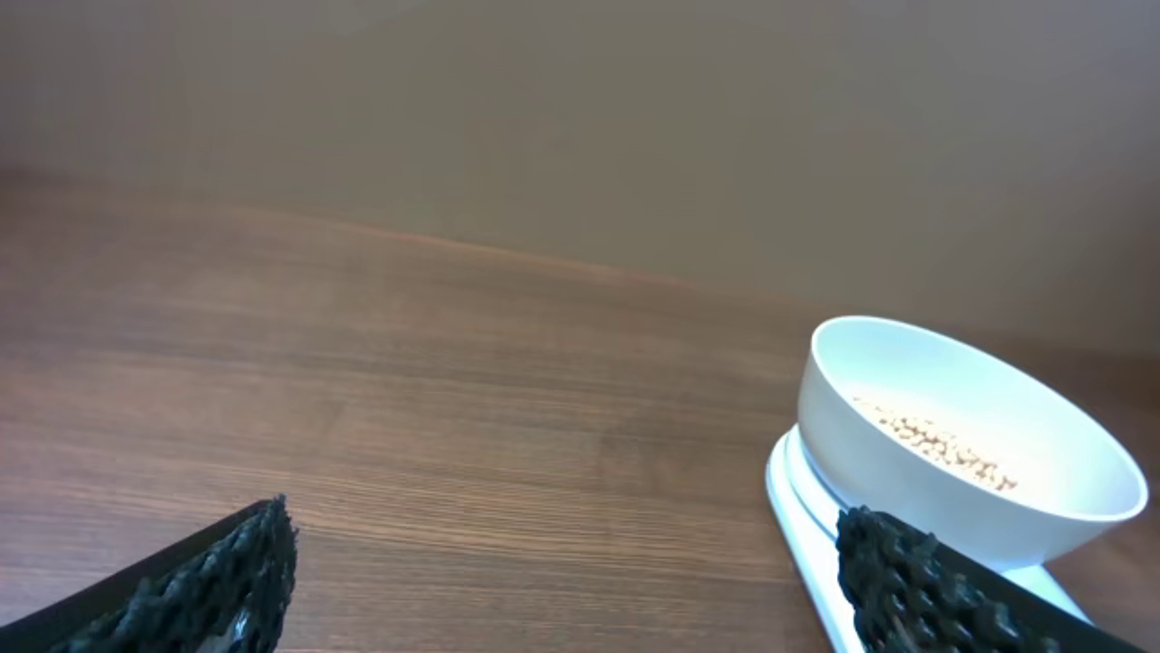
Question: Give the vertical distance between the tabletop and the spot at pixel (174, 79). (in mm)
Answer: It's 105 mm up.

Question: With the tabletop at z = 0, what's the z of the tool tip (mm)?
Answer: The drop is 169 mm.

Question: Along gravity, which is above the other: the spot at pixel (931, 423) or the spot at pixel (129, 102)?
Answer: The spot at pixel (129, 102) is higher.

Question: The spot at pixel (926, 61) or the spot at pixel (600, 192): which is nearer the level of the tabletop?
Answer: The spot at pixel (600, 192) is lower.

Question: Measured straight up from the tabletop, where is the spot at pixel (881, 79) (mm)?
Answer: It's 234 mm up.

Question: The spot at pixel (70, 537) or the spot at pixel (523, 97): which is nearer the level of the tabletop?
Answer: The spot at pixel (70, 537) is lower.

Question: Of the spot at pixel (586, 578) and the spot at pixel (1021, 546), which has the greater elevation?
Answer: It's the spot at pixel (1021, 546).

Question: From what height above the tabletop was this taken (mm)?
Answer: The camera is at 244 mm.

